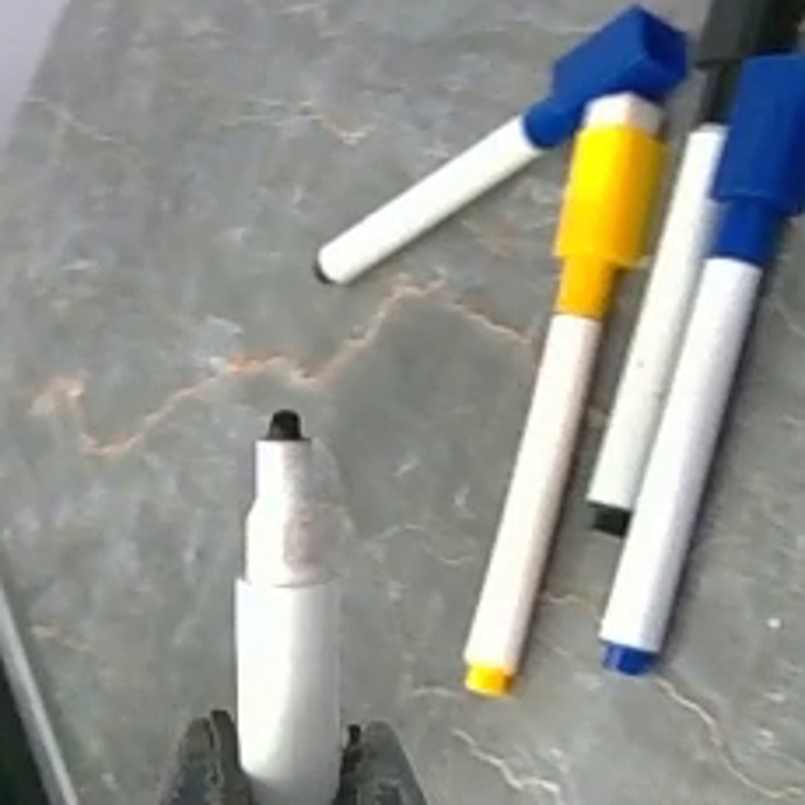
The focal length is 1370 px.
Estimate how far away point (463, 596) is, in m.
0.277
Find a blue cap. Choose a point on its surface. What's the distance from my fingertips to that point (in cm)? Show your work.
Where the fingertips would meet: pixel (304, 764), depth ≈ 14.9 cm
Blue cap: pixel (638, 54), depth ≈ 24.5 cm
Ahead = object depth - fingertip depth = 24.5 - 14.9 = 9.6 cm
Right of the fingertips ≈ 5.9 cm
Down from the fingertips ≈ -11.7 cm
Total distance = √(ahead² + right² + down²) = √(9.6² + 5.9² + (-11.7)²) = 16.2 cm
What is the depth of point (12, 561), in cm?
45.8
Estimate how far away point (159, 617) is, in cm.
37.4
